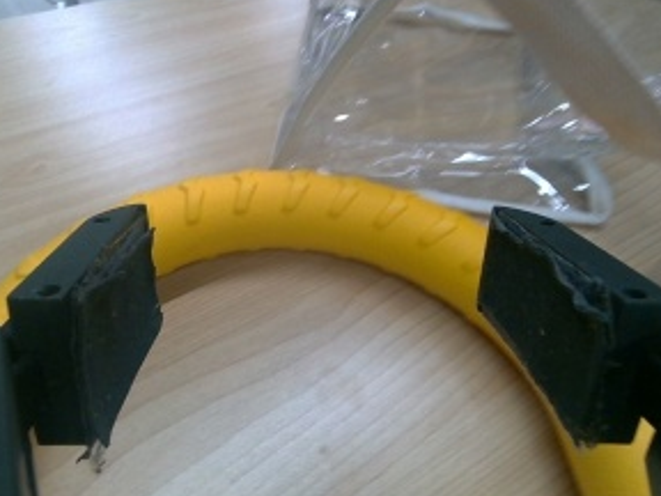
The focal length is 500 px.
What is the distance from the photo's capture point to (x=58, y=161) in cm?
29.2

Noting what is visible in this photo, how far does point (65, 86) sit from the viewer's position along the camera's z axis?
343 millimetres

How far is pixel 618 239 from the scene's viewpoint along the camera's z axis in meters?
0.309

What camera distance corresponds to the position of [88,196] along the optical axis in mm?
277

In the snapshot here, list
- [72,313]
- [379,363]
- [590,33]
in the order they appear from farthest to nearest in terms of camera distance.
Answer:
[379,363]
[590,33]
[72,313]

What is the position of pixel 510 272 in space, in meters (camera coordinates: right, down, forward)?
(0.035, 0.005, 0.102)

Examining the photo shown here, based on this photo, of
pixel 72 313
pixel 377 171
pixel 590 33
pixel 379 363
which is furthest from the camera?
pixel 377 171

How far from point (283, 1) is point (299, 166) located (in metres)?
0.240

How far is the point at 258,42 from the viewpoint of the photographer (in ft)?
1.352

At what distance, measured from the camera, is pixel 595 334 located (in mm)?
79

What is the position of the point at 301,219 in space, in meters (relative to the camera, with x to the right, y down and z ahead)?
(-0.015, -0.014, 0.247)

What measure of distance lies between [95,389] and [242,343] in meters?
0.158

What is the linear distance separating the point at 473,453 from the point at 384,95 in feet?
0.859

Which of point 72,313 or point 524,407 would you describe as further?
point 524,407

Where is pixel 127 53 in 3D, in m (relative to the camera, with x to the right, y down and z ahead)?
(-0.161, -0.153, 0.379)

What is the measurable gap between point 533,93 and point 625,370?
1.227 feet

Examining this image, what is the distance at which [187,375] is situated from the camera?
21.6cm

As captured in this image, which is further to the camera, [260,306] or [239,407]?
[260,306]

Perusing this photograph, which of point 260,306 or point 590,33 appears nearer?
point 590,33

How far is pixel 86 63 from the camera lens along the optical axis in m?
0.365

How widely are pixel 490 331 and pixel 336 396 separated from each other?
0.265 feet

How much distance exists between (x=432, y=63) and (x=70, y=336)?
1.336 ft

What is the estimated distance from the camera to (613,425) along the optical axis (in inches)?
3.23
